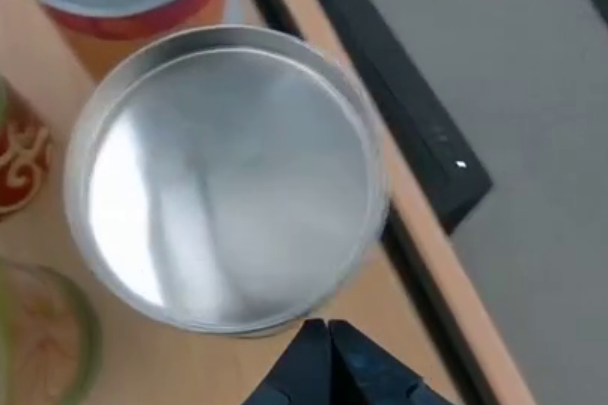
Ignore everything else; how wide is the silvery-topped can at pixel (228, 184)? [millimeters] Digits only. 71
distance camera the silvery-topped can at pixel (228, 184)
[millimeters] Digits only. 111
